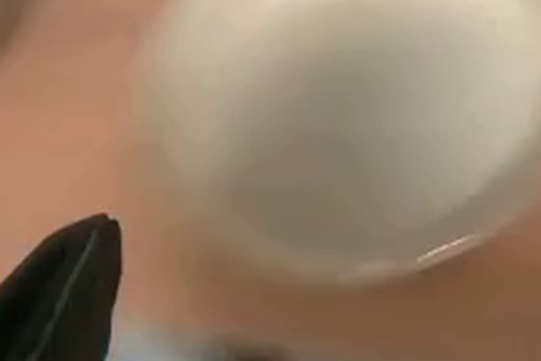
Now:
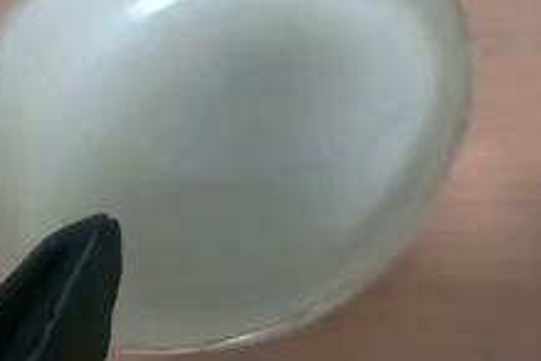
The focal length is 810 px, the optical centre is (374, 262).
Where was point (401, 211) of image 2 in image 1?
[516, 182]
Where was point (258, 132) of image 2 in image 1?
[391, 104]
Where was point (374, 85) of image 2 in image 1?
[499, 72]
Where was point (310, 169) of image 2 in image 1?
[434, 140]
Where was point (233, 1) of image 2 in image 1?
out of view
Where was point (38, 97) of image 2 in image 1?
[205, 54]
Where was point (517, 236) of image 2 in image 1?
out of view
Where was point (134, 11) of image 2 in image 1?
out of view
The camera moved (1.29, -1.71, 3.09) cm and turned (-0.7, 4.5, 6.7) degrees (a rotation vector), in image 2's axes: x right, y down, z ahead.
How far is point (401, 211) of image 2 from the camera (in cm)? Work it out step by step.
Match in image 1: (516, 182)
Lens distortion: small
Corrected for the turn = (516, 182) rotated by (0.7, -4.5, -6.7) degrees = (441, 161)
Parallax in y = 161 - 211 = -50 px
Pixels from centre = 161 - 262 = -101 px
Depth = (focal length * move down - pixels from centre * move ahead) / parallax = (810 * (-1.71) - (-101) * 3.09) / (-50) = (-1385.1 - (-312.09)) / (-50) = -1073.01 / (-50) = 21.5 cm
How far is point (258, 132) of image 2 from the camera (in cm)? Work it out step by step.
Match in image 1: (391, 104)
Lens distortion: small
Corrected for the turn = (391, 104) rotated by (0.7, -4.5, -6.7) degrees = (308, 96)
Parallax in x = 308 - 258 = 50 px
Pixels from centre = 308 - 374 = -66 px
Depth = (focal length * move right - pixels from centre * move ahead) / parallax = (810 * 1.29 - (-66) * 3.09) / 50 = (1044.9 - (-203.94)) / 50 = 1248.84 / 50 = 25.0 cm
